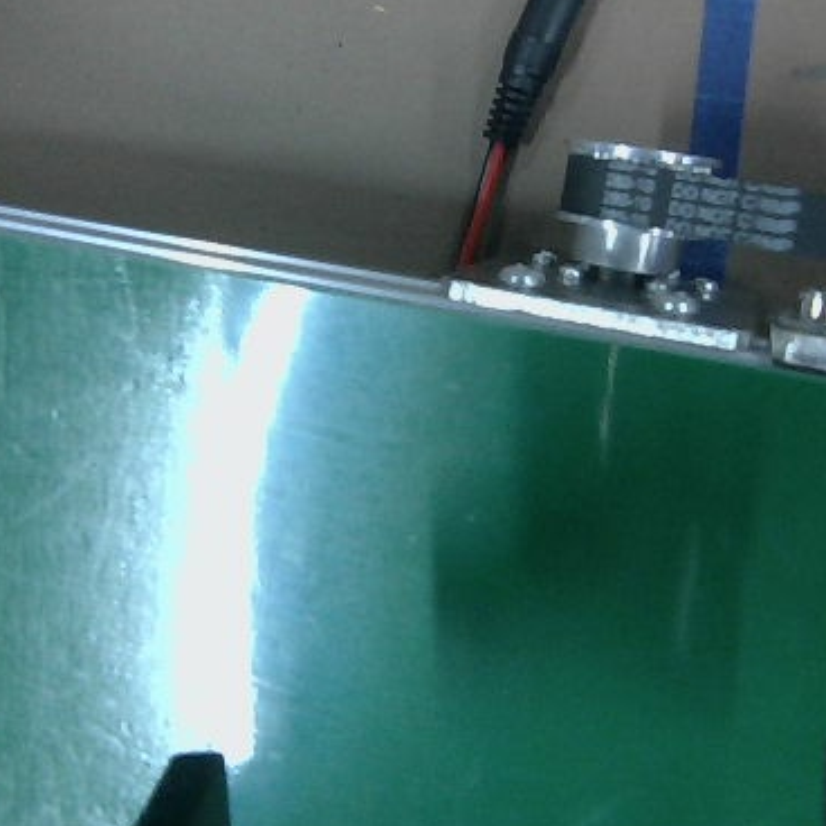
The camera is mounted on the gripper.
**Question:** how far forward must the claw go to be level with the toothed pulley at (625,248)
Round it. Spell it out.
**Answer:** Three centimetres.

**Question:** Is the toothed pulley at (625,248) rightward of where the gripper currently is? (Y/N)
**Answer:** Y.

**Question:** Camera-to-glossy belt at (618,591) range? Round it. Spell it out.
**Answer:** Seventeen centimetres.

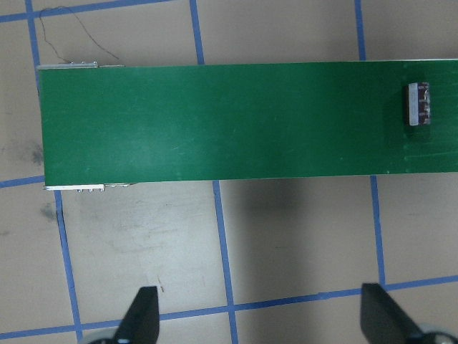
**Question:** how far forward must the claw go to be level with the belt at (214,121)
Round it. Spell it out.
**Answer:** Twenty-nine centimetres.

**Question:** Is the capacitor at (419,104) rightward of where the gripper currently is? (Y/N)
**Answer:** Y.

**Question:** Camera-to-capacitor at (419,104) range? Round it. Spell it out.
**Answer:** Forty-two centimetres.

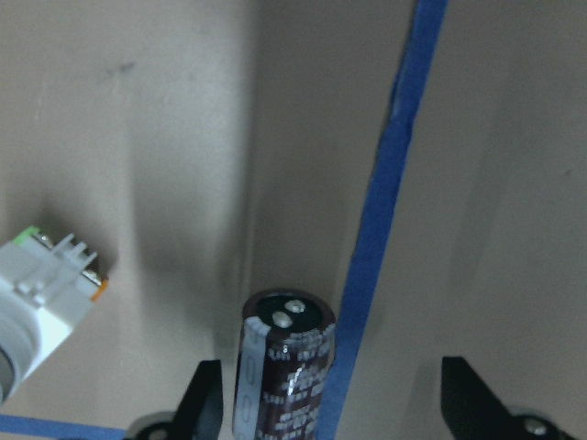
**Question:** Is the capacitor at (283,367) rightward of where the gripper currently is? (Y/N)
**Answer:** N.

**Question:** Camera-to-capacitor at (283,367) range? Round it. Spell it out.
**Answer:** Thirteen centimetres.

